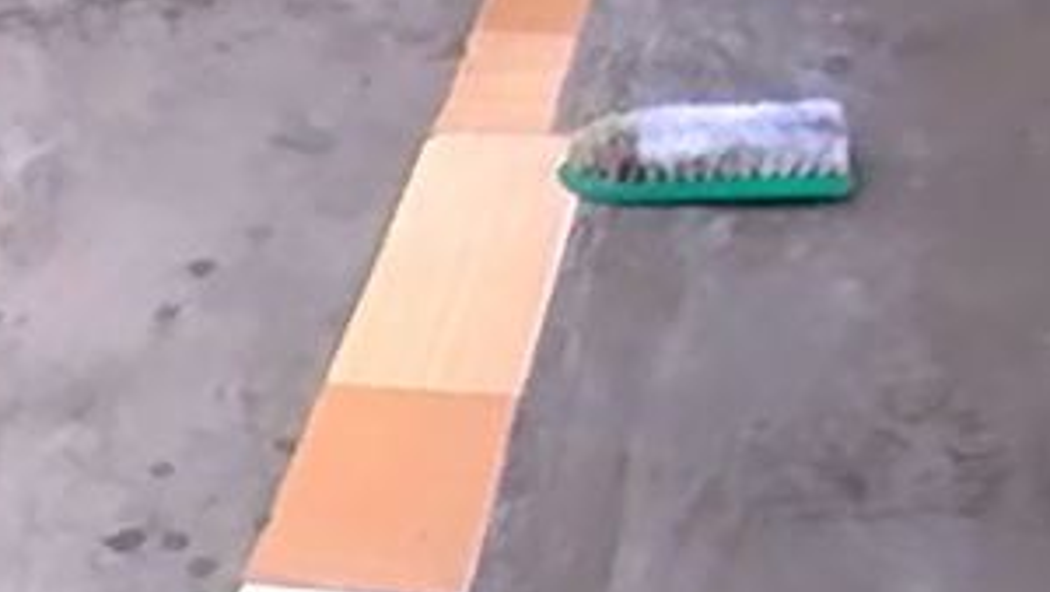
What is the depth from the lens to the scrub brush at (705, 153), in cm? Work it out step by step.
Opposite edges: (563, 158), (851, 153)
Actual span across the view ≈ 13.8 cm
Span in the image = √((851 - 563)² + (158 - 153)²) = 288 px
Focal length ≈ 2090 px
Depth = focal length · actual span / span in the image = 2090 · 13.8 / 288 = 100.1 cm
